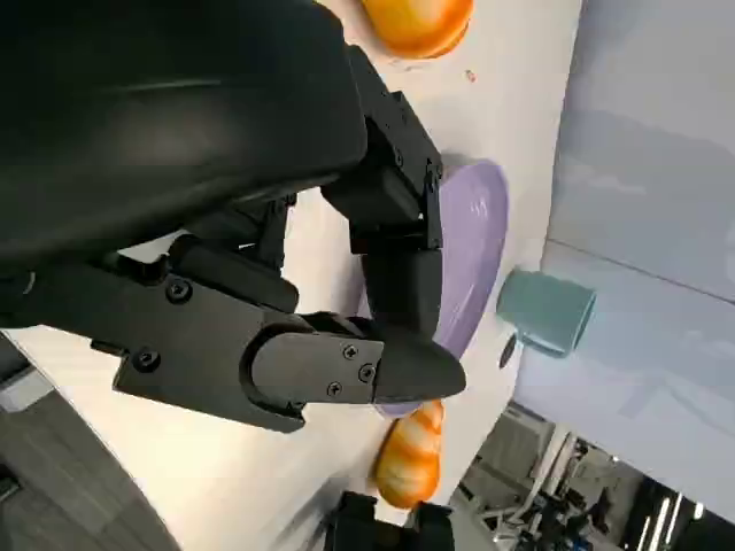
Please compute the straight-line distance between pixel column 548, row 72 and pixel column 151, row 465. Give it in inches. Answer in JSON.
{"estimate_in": 17.6}
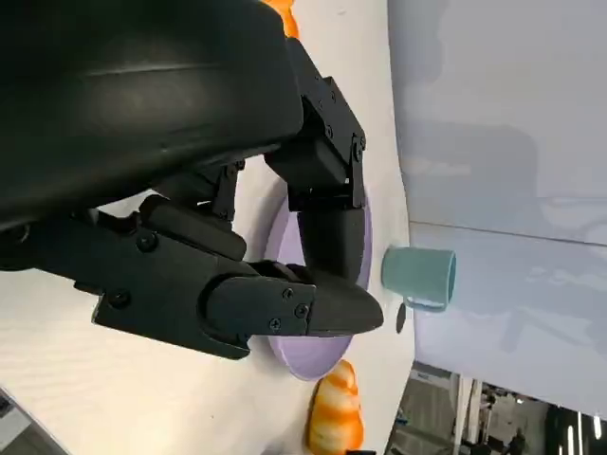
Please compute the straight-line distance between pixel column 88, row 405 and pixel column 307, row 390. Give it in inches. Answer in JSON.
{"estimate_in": 9.8}
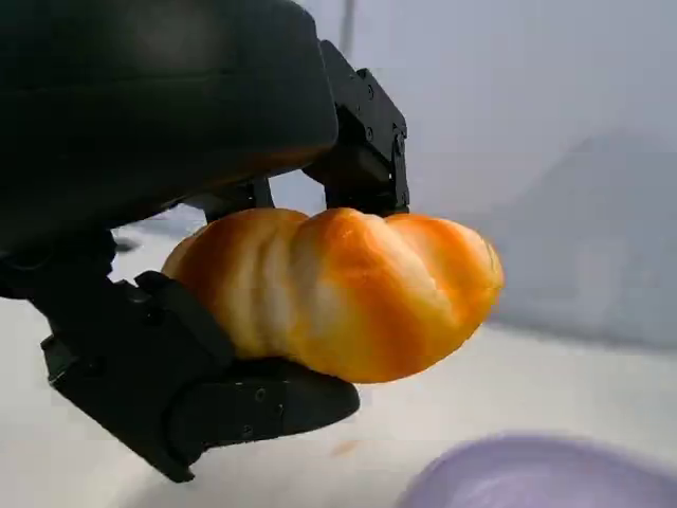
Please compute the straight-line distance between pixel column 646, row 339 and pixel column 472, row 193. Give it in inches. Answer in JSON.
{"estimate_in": 8.9}
